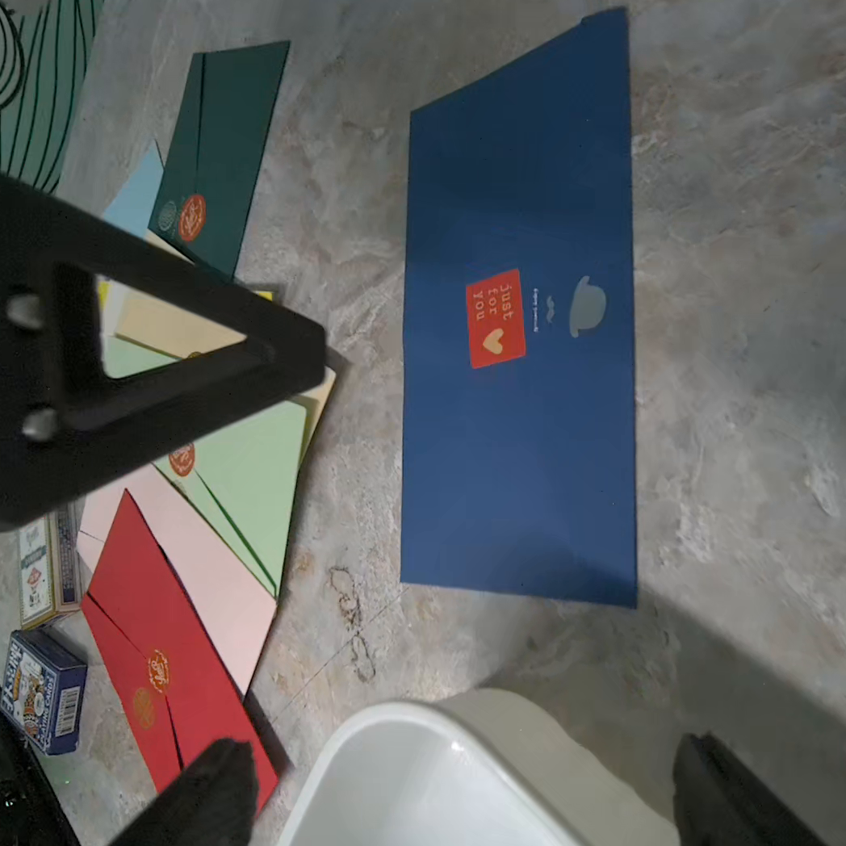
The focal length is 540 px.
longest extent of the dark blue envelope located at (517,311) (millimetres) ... 207
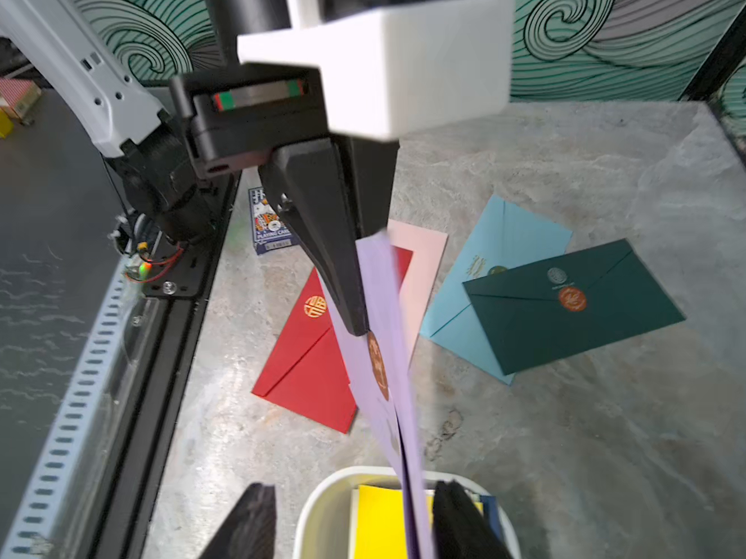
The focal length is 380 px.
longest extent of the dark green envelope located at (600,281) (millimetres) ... 204
